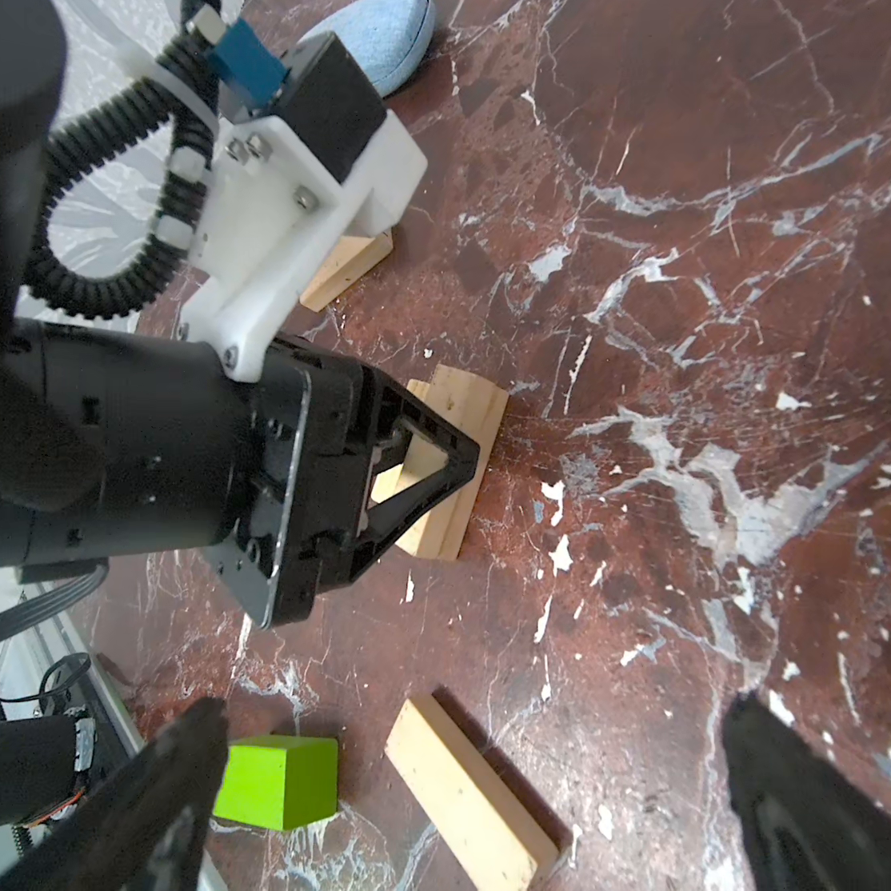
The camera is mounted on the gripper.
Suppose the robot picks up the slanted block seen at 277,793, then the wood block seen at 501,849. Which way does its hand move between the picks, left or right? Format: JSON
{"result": "right"}
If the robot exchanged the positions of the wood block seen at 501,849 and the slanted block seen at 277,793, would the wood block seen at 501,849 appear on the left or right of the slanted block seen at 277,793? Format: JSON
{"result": "left"}
